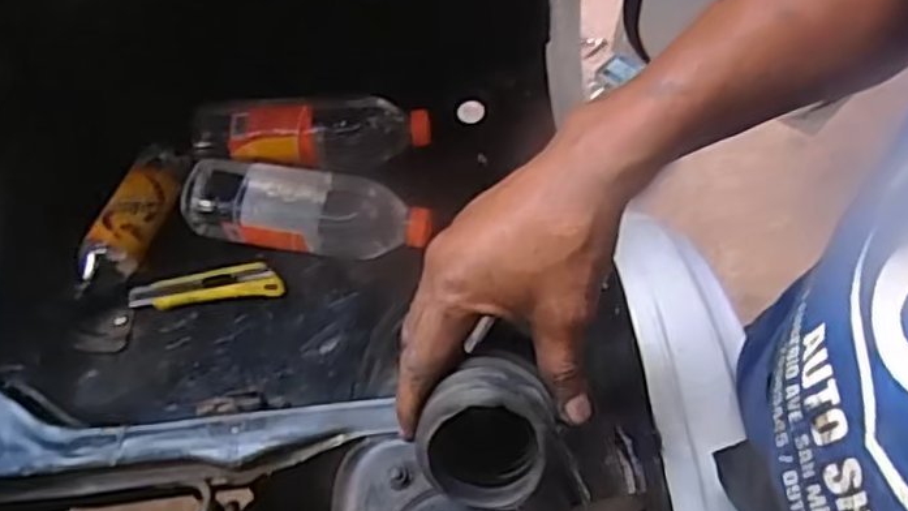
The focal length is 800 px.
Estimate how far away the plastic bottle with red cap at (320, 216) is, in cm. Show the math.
Opposite edges: (181, 193), (432, 228)
Actual size across the line of sight ≈ 26.6 cm
Size in pixels = √((432 - 181)² + (228 - 193)²) = 253 px
Distance from the camera = focal length × actual size / size in pixels = 800 × 26.6 / 253 = 84.1 cm
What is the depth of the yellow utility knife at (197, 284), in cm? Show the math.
Opposite edges: (128, 295), (281, 278)
Actual size across the line of sight ≈ 15.9 cm
Size in pixels = √((281 - 128)² + (295 - 278)²) = 154 px
Distance from the camera = focal length × actual size / size in pixels = 800 × 15.9 / 154 = 82.6 cm
